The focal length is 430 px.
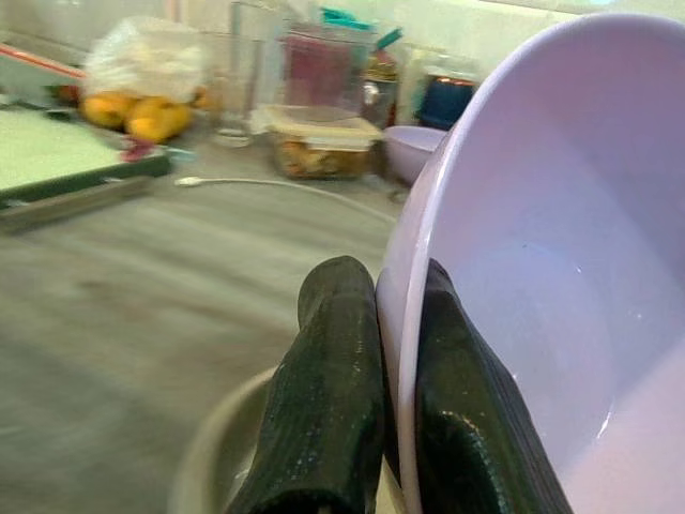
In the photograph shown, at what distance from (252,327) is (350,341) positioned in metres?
0.232

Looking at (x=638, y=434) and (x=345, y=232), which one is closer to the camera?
(x=638, y=434)

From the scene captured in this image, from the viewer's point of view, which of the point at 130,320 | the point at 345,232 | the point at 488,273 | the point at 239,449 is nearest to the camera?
the point at 488,273

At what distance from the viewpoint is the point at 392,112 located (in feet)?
2.338

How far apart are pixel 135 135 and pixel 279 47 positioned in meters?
0.252

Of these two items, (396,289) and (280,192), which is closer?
(396,289)

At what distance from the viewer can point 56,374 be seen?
228 millimetres

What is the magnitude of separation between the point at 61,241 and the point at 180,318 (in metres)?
0.141

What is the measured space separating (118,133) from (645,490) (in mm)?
626

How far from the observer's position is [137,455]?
19.5cm

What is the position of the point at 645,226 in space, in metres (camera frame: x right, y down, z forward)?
(0.094, -0.007, 0.133)

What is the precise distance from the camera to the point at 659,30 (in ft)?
0.276

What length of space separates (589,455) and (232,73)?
1.952ft

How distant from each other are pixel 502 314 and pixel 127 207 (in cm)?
38.2

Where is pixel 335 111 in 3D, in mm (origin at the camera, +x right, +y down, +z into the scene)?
(-7, -180, 564)

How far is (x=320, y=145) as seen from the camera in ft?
1.625

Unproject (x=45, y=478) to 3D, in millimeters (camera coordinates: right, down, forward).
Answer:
(-124, 96, 181)

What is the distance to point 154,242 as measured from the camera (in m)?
0.361

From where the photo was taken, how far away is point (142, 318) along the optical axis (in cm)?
27.5

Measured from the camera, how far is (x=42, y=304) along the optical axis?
0.274 m

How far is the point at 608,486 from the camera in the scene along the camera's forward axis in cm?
13.1

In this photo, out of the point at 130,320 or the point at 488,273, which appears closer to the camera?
the point at 488,273

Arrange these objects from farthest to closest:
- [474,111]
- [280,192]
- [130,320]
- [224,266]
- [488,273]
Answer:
[280,192] > [224,266] > [130,320] > [488,273] > [474,111]
